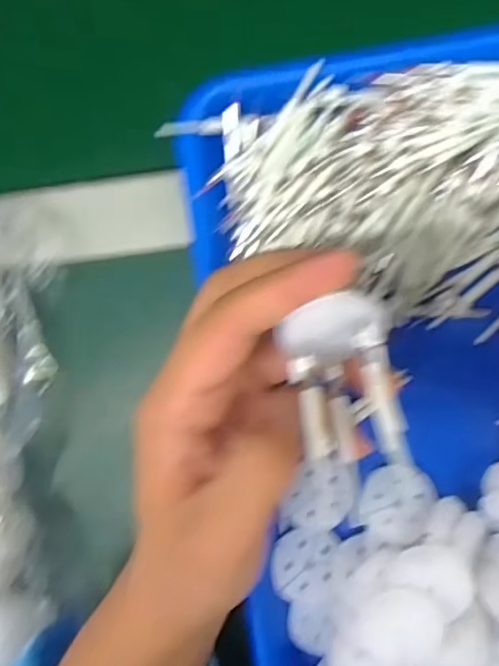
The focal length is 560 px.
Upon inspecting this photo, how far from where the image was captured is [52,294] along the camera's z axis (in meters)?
0.33

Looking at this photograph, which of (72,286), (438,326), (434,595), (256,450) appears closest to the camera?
(256,450)

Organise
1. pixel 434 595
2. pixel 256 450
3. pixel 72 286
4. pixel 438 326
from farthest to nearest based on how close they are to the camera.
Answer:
pixel 72 286 → pixel 438 326 → pixel 434 595 → pixel 256 450

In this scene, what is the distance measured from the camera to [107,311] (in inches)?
13.64

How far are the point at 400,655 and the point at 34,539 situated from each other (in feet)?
0.67

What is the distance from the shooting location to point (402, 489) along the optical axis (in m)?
0.28

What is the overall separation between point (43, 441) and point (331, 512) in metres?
0.16

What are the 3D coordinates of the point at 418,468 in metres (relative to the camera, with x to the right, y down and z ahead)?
(0.088, 0.070, 0.280)

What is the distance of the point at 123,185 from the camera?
35.2 cm

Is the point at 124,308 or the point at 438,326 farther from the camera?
the point at 124,308

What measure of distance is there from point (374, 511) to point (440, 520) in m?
0.04

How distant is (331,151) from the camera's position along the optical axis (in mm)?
269

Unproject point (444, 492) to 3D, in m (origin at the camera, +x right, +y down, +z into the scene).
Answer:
(0.101, 0.082, 0.276)

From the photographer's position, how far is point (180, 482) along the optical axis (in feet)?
0.64

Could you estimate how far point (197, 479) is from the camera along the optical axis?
0.638ft

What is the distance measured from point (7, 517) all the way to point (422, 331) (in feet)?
0.78

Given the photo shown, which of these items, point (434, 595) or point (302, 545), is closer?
point (434, 595)

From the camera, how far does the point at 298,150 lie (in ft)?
0.90

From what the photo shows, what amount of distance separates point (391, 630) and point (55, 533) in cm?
19.2

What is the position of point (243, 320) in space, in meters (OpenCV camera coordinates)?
(-0.001, -0.004, 0.196)

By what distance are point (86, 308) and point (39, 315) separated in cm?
2.5

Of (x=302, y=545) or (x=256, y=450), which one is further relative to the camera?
(x=302, y=545)

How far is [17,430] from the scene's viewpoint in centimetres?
32.3
